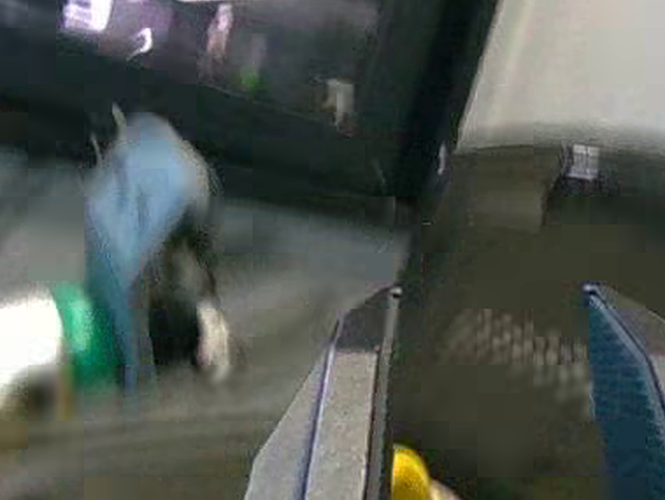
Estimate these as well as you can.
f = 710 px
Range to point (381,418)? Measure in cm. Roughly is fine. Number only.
8
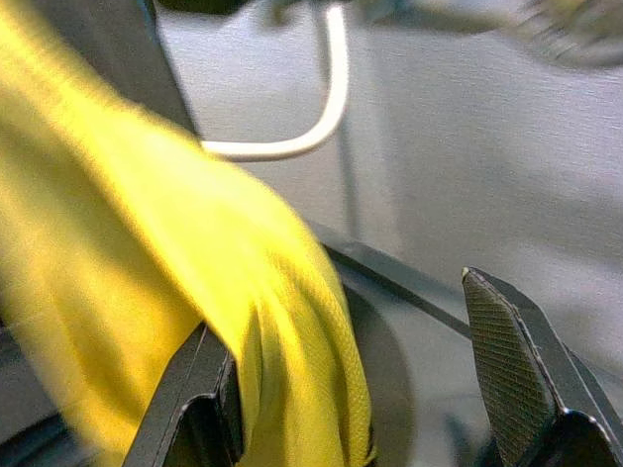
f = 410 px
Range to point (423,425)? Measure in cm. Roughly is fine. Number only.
15
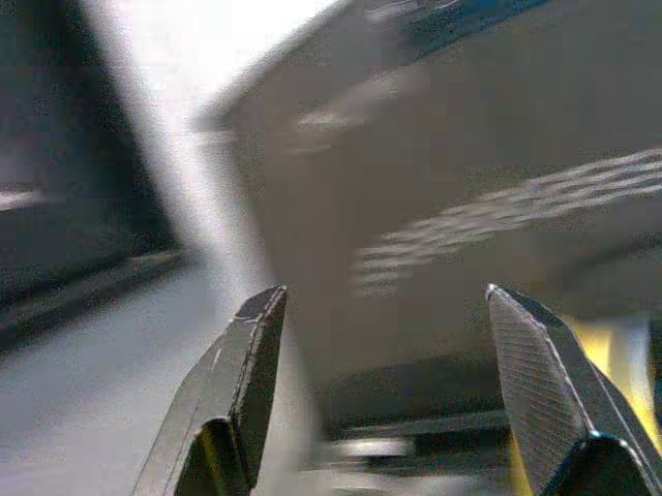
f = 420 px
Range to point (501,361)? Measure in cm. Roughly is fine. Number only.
10
